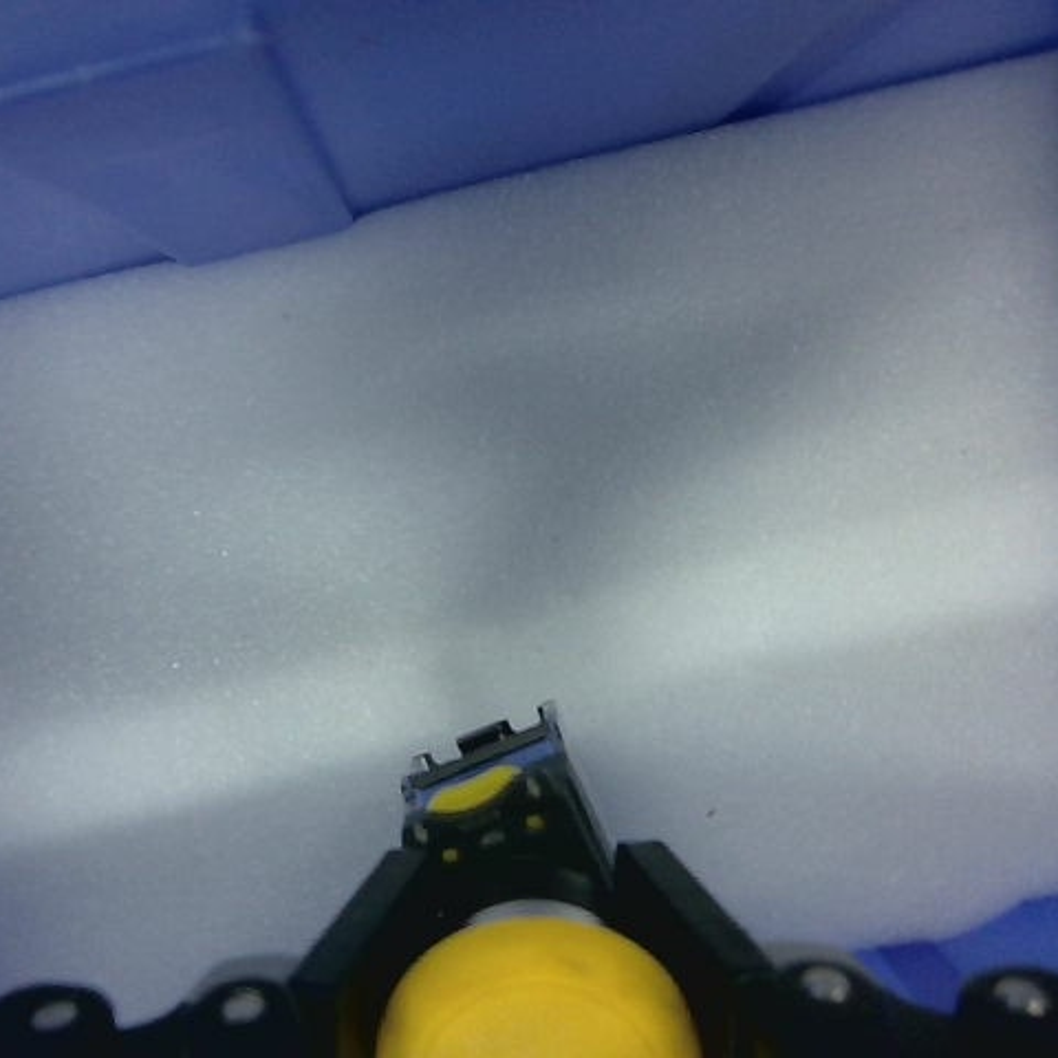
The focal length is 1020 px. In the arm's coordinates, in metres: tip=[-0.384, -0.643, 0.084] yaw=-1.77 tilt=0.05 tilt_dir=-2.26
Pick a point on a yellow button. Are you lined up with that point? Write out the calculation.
Yellow button: at (521, 986)
Going straight down, the gripper lands at: (492, 779)
Error right in the picture ≈ -0.005 m (measured parallel to the ground, though from here the point appears right of the landing spot)
Error up in the picture ≈ 0.013 m (measured parallel to the ground, though from here the point appears below the landing spot)
Picture right, in the arm's axes = (cos(yaw), sin(yaw)) = (cos(-1.77), sin(-1.77)) = (-0.198, -0.980)
Picture up, in the arm's axes = (-sin(yaw), cos(yaw)) = (0.980, -0.198)
Move = error right × picture right + error up × picture up = -0.005 × (-0.198, -0.980) + 0.013 × (0.980, -0.198) = (0.014, 0.002) m
Goal = tip + move = (-0.384, -0.643) + (0.014, 0.002) = (-0.370, -0.641) m
Distance to move = √(0.014² + 0.002²) = 0.014 m
Lined up (within 0.02 m)? 0.014 < 0.02, so yes
